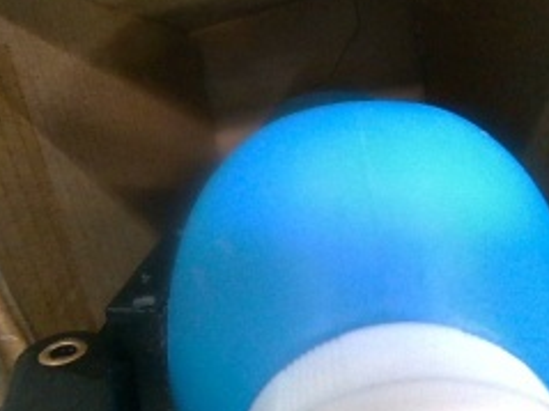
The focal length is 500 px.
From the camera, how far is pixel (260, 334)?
65 mm
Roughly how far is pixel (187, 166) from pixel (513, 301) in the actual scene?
132 mm
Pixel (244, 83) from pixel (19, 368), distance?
172 mm
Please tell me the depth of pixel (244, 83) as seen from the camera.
221 mm
